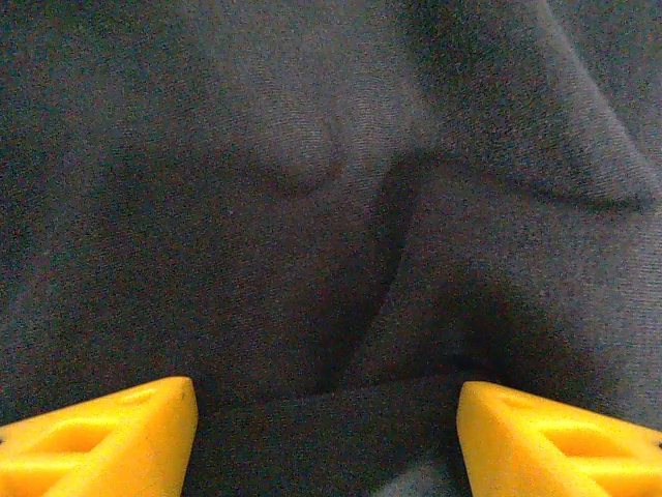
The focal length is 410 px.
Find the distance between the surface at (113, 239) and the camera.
94 millimetres
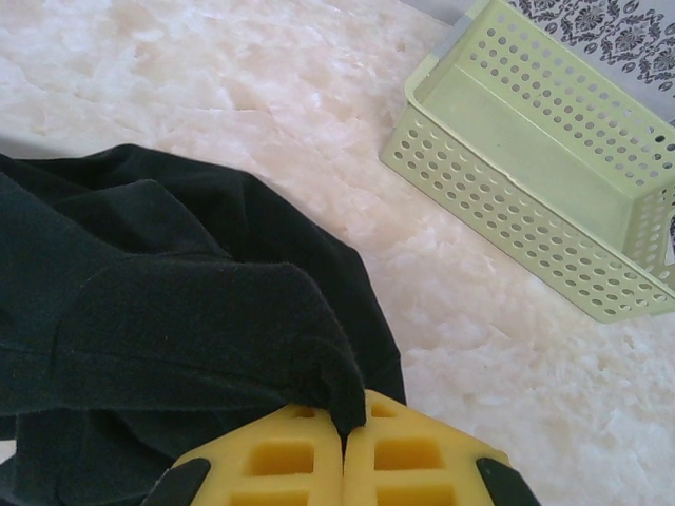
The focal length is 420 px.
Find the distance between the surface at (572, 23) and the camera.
498 millimetres
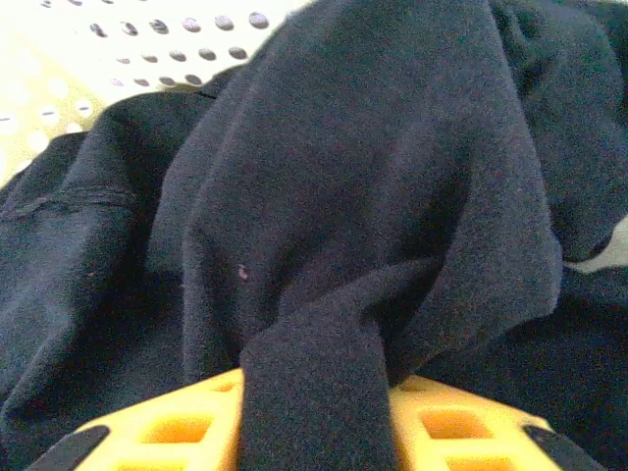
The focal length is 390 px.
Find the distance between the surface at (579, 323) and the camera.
127 millimetres
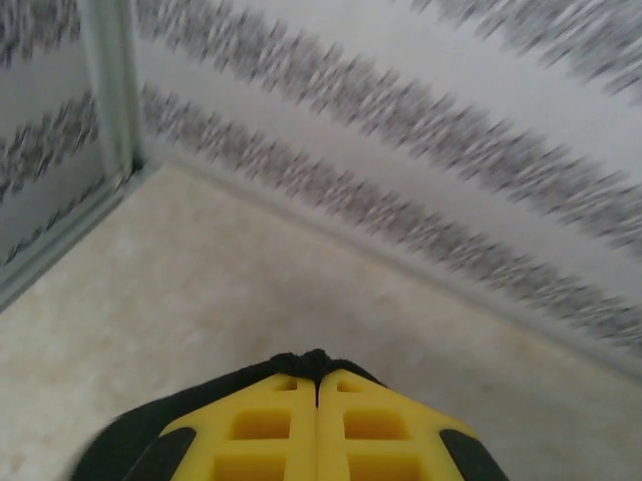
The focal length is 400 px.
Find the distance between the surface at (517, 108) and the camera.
366 millimetres
